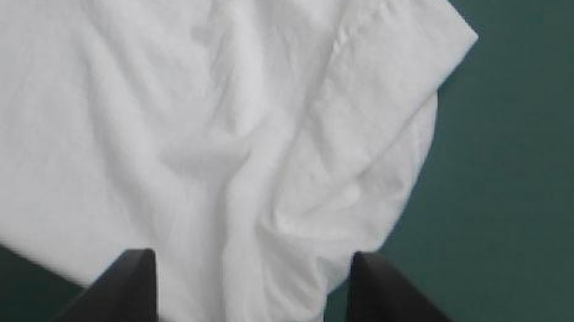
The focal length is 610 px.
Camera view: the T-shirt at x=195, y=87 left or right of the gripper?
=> left
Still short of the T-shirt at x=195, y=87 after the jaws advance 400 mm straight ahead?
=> no
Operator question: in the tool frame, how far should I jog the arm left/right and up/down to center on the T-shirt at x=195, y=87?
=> left by 30 mm, down by 24 mm
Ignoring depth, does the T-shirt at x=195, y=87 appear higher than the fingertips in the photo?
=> yes
